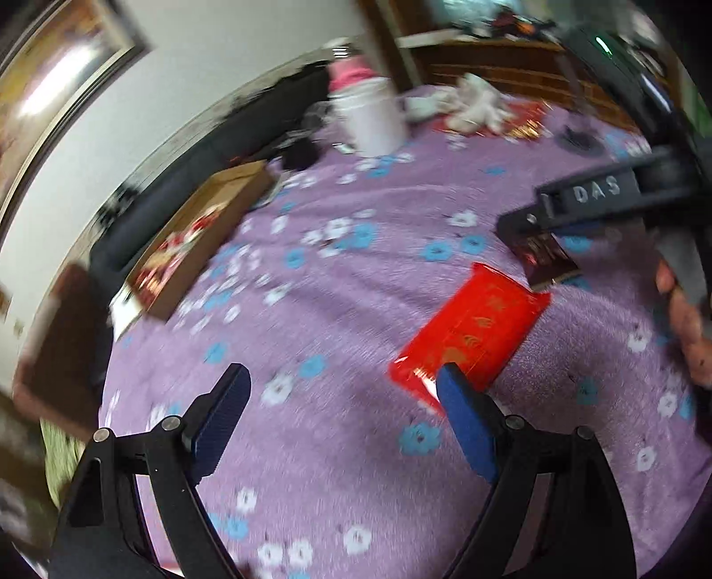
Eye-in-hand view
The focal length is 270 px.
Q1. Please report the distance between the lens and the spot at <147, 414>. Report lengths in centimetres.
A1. Approx. 23.2 centimetres.

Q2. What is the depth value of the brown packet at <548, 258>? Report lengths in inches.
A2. Approx. 6.2 inches.

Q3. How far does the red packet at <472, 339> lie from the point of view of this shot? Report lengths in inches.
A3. Approx. 5.8 inches.

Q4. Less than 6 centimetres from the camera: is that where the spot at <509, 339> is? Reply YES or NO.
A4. NO.

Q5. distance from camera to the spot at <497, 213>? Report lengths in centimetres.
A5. Approx. 21.1 centimetres.

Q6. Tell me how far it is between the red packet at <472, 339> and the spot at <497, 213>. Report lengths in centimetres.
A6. Approx. 13.3 centimetres.

